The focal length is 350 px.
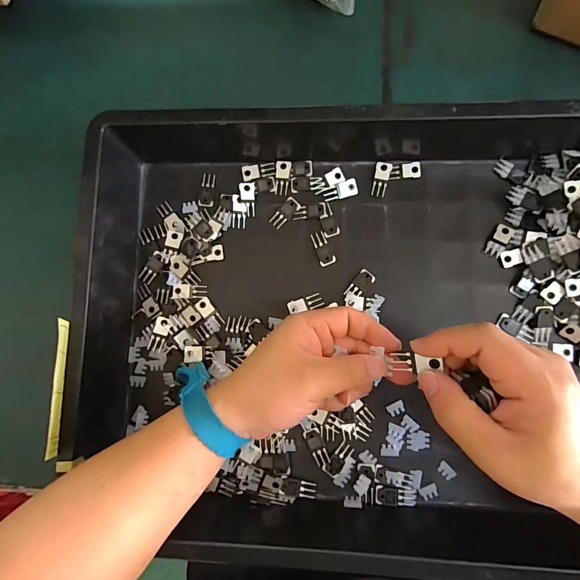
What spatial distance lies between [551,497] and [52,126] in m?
0.560

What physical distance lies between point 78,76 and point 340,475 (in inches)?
20.76

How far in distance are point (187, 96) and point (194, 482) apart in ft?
1.297

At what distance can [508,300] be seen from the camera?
340 millimetres

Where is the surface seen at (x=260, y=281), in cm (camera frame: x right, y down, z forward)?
(-3.0, -0.8, 36.3)

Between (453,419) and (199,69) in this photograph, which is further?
(199,69)

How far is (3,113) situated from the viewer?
40.9 cm

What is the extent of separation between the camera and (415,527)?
0.326 meters

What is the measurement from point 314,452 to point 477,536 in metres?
0.167

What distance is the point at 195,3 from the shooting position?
1.380 feet

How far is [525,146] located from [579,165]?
1.98 inches

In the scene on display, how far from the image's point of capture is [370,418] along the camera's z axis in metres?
0.337

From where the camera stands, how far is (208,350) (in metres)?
0.352

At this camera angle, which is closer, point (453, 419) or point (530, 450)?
point (530, 450)

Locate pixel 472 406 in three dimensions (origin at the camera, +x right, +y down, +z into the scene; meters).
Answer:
(0.108, 0.069, 0.210)

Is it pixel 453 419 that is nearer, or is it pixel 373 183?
pixel 453 419

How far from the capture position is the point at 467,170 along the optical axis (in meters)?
0.353

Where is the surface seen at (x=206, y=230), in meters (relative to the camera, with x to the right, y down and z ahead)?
(-0.085, -0.060, 0.359)

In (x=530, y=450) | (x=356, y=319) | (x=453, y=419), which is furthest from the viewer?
(x=356, y=319)

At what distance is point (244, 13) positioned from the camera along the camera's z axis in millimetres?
413

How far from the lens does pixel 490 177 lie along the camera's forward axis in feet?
1.156

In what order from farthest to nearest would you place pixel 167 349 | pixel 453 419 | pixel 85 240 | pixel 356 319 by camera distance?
pixel 167 349 > pixel 85 240 > pixel 356 319 > pixel 453 419

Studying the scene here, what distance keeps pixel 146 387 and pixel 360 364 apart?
0.228 metres
